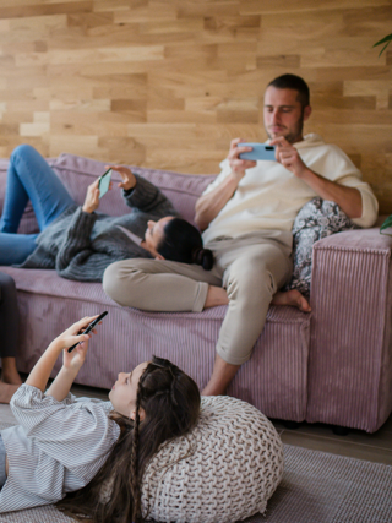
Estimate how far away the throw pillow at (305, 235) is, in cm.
217.2
